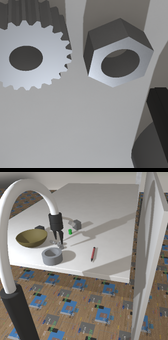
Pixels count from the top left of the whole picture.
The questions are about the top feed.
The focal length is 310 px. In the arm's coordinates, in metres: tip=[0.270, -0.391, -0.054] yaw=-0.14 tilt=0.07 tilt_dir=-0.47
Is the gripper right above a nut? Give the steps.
Nut: at (121, 63)
Where the gripper would land: (43, 70)
Gap right in the picture ≈ 0.038 m
Gap up in the picture ≈ -0.010 m (as if seen from straight overhead; perspective puts the point's pixel above the landing spot)
Picture right, in the arm's axes = (cos(yaw), sin(yaw)) = (cos(-0.14), sin(-0.14)) = (0.990, -0.140)
Picture up, in the arm's axes = (-sin(yaw), cos(yaw)) = (0.140, 0.990)
Move = gap right · picture right + gap up · picture up = 0.038 · (0.990, -0.140) + (-0.010) · (0.140, 0.990) = (0.036, -0.015) m
Target = tip + move = (0.270, -0.391) + (0.036, -0.015) = (0.306, -0.406) m
Distance to move = √(0.036² + (-0.015)²) = 0.039 m
Lined up (within 0.02 m)? 0.039 ≥ 0.02, so no
